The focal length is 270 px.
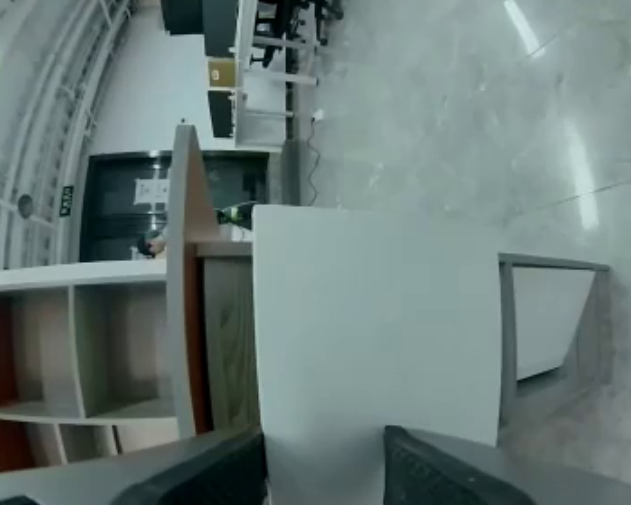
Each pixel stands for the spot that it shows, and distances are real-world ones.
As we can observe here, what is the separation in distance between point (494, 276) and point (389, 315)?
56 millimetres

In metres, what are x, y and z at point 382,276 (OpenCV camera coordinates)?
(0.028, 0.009, 0.110)

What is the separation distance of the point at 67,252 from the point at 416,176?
363.7 cm

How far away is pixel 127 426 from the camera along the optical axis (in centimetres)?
47.0

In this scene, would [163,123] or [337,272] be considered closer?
[337,272]

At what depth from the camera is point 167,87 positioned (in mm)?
3389

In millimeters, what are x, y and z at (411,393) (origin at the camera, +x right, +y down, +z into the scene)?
(41, 59, 102)

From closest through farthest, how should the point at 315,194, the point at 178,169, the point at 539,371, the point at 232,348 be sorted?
the point at 178,169
the point at 232,348
the point at 539,371
the point at 315,194

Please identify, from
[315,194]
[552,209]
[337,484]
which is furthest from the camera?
[315,194]

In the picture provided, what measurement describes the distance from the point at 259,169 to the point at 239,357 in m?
3.74

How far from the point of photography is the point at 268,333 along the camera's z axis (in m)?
0.10

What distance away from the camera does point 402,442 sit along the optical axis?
0.09 m

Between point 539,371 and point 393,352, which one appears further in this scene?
point 539,371

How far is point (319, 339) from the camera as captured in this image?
104mm

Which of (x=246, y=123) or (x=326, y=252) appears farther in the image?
(x=246, y=123)

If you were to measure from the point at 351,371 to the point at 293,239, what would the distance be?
0.06 metres

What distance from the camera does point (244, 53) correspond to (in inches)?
82.10

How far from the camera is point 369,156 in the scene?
1.50 m

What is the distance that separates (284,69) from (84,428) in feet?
14.80

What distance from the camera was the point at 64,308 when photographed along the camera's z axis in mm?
404

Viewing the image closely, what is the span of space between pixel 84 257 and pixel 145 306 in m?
3.47

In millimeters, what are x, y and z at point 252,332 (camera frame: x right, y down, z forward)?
(-55, 67, 222)

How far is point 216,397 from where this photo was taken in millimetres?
194
